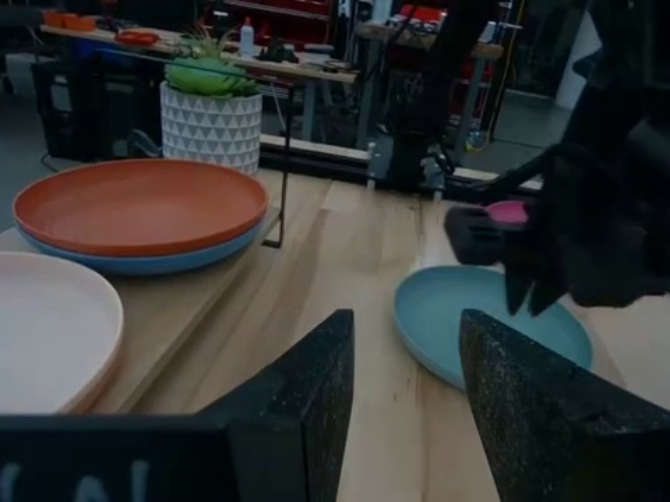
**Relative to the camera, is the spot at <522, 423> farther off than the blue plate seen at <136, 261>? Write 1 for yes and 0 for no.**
0

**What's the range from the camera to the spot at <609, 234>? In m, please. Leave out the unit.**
0.27

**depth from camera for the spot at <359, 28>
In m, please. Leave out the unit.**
2.37

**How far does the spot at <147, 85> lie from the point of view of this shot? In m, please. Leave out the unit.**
2.57

